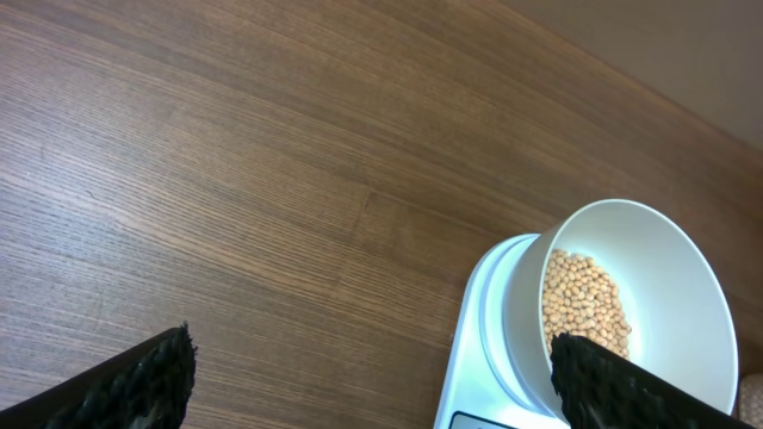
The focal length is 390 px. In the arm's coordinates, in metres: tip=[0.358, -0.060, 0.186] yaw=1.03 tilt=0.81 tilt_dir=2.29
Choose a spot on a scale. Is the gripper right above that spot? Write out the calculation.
Scale: at (489, 400)
Where the gripper would land: (295, 342)
Error right in the picture ≈ 0.143 m
Error up in the picture ≈ -0.041 m
Picture right, in the arm's axes = (cos(yaw), sin(yaw)) = (cos(1.03), sin(1.03)) = (0.515, 0.857)
Picture up, in the arm's axes = (-sin(yaw), cos(yaw)) = (-0.857, 0.515)
Move = error right × picture right + error up × picture up = 0.143 × (0.515, 0.857) + (-0.041) × (-0.857, 0.515) = (0.109, 0.101) m
Target = tip + move = (0.358, -0.060) + (0.109, 0.101) = (0.467, 0.041) m
Length of the move = √(0.109² + 0.101²) = 0.149 m
Lined up (within 0.02 m)? 0.149 ≥ 0.02, so no
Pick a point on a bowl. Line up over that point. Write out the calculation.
Bowl: at (618, 231)
Where the gripper would land: (295, 342)
Error right in the picture ≈ 0.231 m
Error up in the picture ≈ 0.082 m
Picture right, in the arm's axes = (cos(yaw), sin(yaw)) = (cos(1.03), sin(1.03)) = (0.515, 0.857)
Picture up, in the arm's axes = (-sin(yaw), cos(yaw)) = (-0.857, 0.515)
Move = error right × picture right + error up × picture up = 0.231 × (0.515, 0.857) + 0.082 × (-0.857, 0.515) = (0.049, 0.240) m
Target = tip + move = (0.358, -0.060) + (0.049, 0.240) = (0.407, 0.180) m
Length of the move = √(0.049² + 0.240²) = 0.245 m
Lined up before moving (within 0.02 m)? 0.245 ≥ 0.02, so no
